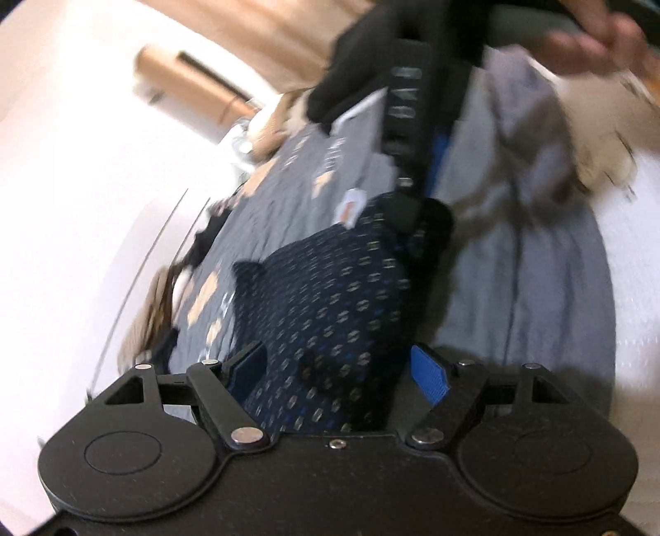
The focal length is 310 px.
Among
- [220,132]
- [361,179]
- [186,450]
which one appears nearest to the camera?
[186,450]

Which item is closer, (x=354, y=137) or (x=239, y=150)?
(x=354, y=137)

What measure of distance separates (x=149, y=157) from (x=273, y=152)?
90.7cm

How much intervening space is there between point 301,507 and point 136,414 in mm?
49

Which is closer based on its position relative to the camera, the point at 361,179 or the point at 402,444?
the point at 402,444

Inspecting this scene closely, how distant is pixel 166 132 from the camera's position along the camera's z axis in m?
1.797

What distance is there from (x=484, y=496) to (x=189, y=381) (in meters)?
0.090

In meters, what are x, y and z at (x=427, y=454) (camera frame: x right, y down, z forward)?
(0.019, 0.039, 0.056)

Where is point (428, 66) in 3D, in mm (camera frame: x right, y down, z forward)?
(28, -63, 76)

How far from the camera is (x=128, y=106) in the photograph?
1.643 m

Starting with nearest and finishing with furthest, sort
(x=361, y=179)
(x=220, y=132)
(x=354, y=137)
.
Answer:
(x=361, y=179) → (x=354, y=137) → (x=220, y=132)

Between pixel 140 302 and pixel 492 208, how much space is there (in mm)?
1855

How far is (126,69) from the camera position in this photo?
1625mm

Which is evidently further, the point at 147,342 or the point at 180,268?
the point at 180,268

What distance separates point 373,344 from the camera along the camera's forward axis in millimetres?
156

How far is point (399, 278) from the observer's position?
16.9 centimetres

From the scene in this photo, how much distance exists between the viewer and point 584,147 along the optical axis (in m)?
0.142

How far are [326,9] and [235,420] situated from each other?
1611mm

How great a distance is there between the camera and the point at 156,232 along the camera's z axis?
1.662 meters

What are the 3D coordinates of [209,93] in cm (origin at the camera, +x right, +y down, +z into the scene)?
(-87.0, -120.4, 169.3)

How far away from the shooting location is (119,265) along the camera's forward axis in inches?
59.42

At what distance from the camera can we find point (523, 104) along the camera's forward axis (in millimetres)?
200
